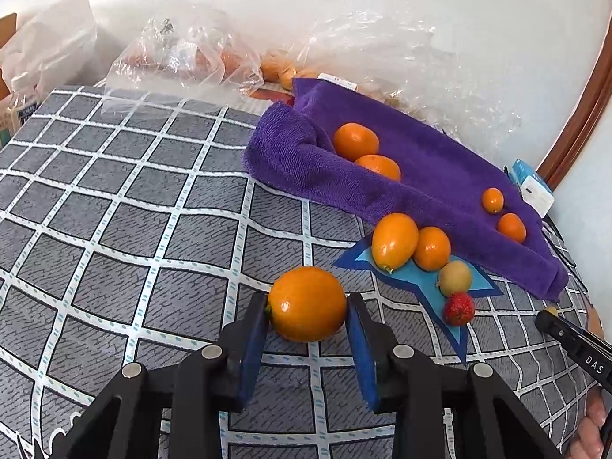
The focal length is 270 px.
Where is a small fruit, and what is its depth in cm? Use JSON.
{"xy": [307, 300], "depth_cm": 10.7}
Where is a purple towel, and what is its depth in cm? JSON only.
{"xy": [289, 152], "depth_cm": 17.1}
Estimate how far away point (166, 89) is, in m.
0.224
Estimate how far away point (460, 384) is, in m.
0.062
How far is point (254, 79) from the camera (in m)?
0.231
